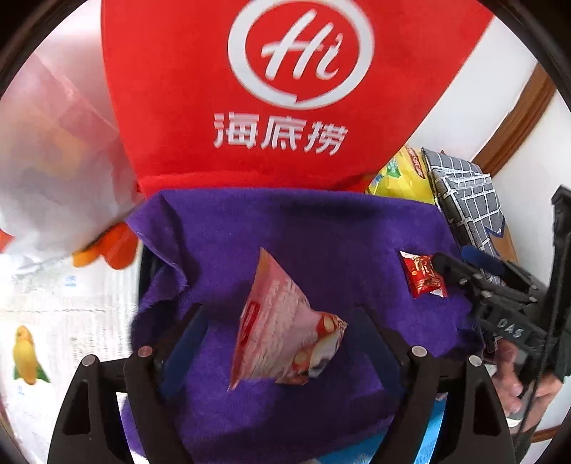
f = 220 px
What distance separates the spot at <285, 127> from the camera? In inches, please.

about 5.2 in

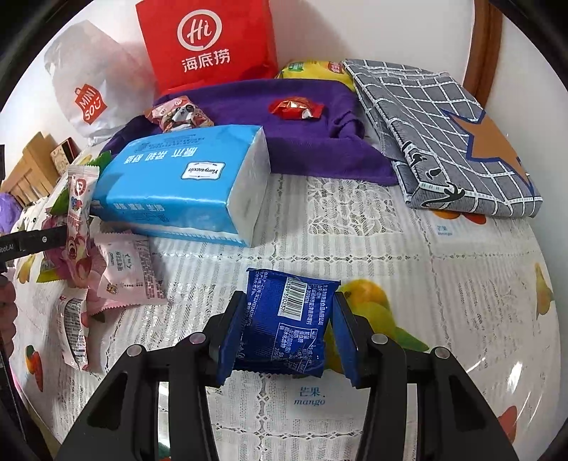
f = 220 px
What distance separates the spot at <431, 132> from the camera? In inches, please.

about 7.9 in

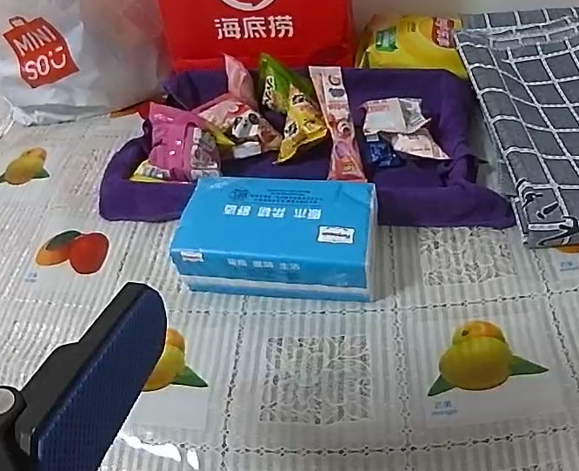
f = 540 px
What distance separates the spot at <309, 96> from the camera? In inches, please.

about 21.9 in

